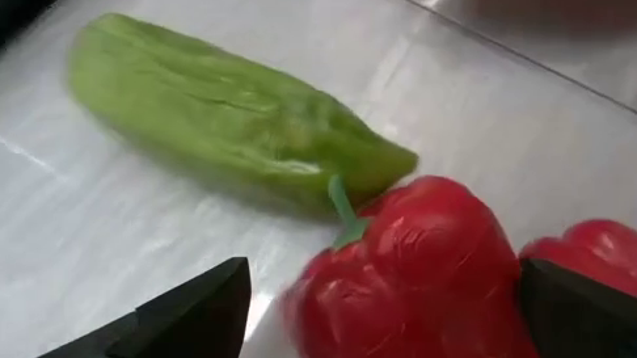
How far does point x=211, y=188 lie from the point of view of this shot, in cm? Maybe 17.4 centimetres.
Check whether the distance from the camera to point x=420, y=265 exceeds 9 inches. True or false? false
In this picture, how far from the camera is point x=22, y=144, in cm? Somewhere near 18.1 centimetres.
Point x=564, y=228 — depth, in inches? The camera is 6.5 inches from point x=564, y=228.
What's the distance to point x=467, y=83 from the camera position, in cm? It's 18.7 centimetres away.
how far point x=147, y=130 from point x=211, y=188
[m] Around 0.036 metres.
